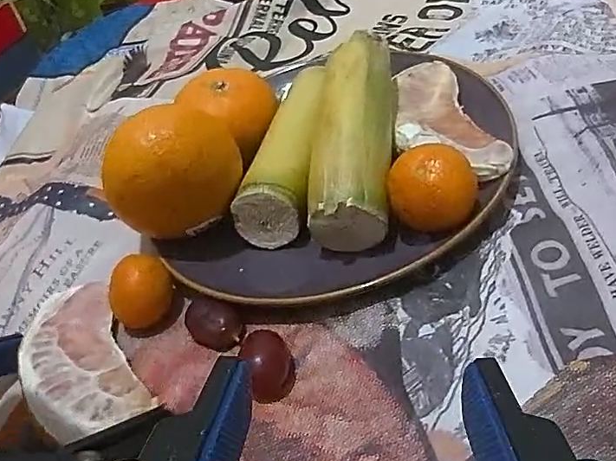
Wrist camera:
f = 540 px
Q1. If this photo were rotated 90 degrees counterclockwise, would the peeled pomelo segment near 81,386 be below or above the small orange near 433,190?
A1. below

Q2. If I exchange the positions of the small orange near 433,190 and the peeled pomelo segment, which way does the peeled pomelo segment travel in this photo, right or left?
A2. right

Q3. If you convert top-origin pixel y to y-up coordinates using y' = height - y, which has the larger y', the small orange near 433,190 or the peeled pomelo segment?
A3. the small orange

